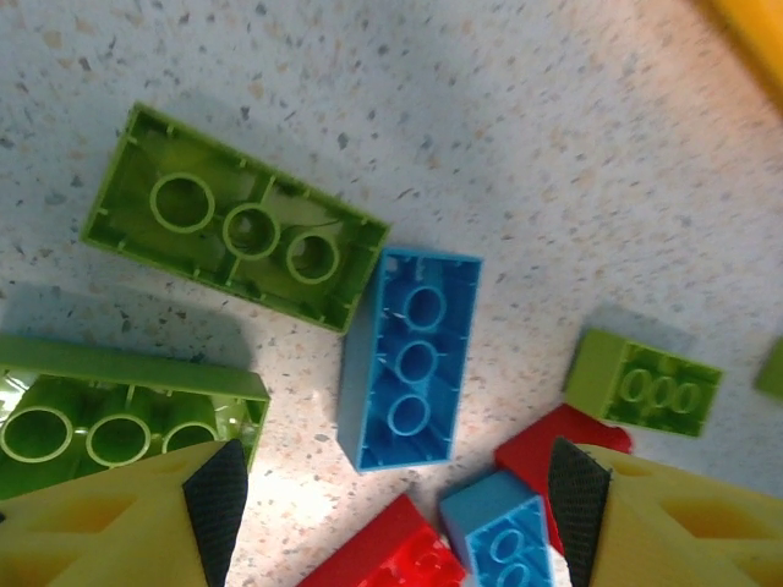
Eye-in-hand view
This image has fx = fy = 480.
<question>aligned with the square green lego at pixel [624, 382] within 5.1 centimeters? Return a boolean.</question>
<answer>False</answer>
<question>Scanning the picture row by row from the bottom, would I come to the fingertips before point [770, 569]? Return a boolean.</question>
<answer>False</answer>
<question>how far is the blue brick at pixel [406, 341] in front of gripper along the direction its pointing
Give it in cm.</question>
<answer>4.7 centimeters</answer>
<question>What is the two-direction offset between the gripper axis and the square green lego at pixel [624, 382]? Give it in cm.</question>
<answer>Right 8.4 centimeters; down 3.7 centimeters</answer>
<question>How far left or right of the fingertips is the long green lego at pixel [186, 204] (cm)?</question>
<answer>Left 5.0 centimeters</answer>
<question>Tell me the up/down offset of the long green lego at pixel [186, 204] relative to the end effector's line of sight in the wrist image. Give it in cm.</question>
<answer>Up 4.1 centimeters</answer>
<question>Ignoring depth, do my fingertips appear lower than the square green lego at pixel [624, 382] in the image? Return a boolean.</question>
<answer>True</answer>
